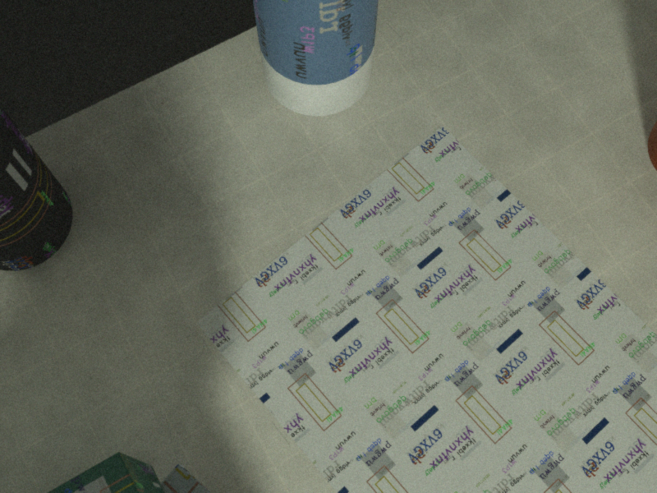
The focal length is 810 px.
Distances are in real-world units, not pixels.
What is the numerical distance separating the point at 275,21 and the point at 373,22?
0.063m

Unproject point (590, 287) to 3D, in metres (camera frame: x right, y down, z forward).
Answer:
(0.165, 0.026, 0.509)

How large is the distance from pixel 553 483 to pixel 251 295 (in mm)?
212

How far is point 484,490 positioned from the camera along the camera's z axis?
0.467 meters

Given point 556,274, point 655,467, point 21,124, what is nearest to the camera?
point 655,467

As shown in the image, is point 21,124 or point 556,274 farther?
point 21,124

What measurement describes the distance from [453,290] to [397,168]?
0.299 ft

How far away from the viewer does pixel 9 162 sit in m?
0.421

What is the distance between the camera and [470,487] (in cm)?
46.8

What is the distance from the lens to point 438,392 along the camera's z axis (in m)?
0.487

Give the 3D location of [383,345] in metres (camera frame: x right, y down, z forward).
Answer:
(0.034, 0.061, 0.497)

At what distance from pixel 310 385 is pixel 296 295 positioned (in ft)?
0.189

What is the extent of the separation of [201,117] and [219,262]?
10.5 centimetres

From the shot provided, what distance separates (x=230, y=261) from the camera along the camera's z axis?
0.516m

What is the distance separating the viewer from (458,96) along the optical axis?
21.92 inches

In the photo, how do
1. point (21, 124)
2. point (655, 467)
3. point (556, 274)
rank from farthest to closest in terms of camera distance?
1. point (21, 124)
2. point (556, 274)
3. point (655, 467)

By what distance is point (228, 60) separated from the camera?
56.7 cm

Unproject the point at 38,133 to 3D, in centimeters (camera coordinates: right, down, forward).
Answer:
(-19.6, -7.6, 54.8)

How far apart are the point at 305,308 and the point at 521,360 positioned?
13.5 centimetres

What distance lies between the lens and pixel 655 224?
0.524 metres

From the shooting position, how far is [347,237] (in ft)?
1.710

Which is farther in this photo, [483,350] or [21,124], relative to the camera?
[21,124]

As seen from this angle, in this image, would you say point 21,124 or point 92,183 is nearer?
point 92,183
